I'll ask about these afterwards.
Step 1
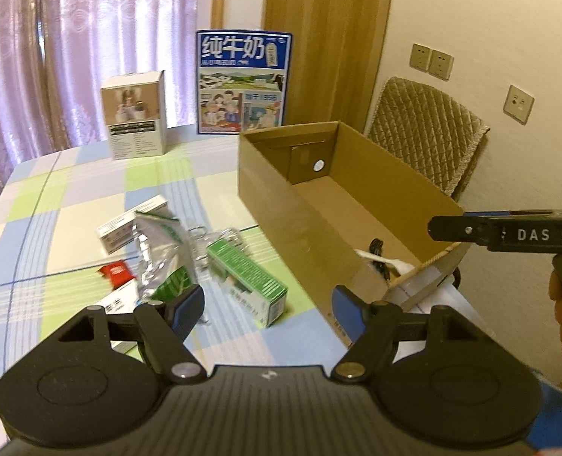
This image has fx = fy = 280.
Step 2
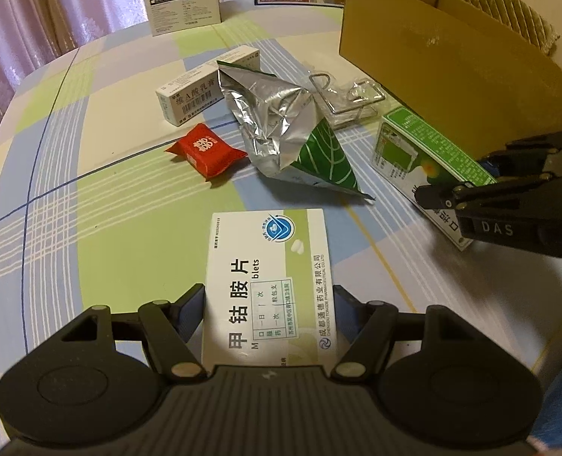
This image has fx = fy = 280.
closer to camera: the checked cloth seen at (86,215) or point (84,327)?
point (84,327)

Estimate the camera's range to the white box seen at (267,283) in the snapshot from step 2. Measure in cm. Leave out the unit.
14.7

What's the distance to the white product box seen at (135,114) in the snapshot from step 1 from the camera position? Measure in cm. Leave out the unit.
50.9

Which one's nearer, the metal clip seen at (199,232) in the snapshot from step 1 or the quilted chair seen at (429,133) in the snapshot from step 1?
metal clip

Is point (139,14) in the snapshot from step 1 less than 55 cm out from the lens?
no

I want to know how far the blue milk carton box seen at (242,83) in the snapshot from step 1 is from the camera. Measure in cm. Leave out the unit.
60.8

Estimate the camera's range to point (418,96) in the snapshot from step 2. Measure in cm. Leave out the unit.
26.0

